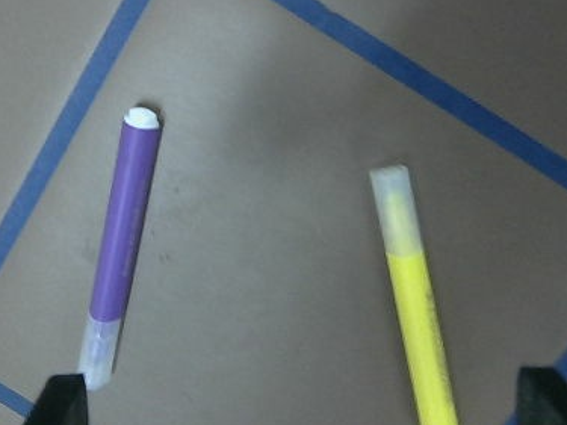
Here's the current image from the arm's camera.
Would the gripper still be short of the yellow pen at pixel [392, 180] after advancing 8 centimeters in the direction it points? -> Yes.
how far left-right is the yellow pen relative to the hand
(Unit: centimeters) Reply in plain English. -> Taken left-right from the claw, the yellow pen is located 4.9 centimeters to the right.
What is the vertical displacement of the yellow pen from the gripper axis in the gripper's own frame (centimeters)? Reply in plain English. -> To bring the jaws onto the yellow pen vertically in the wrist view, the gripper should travel 2.3 centimeters up.
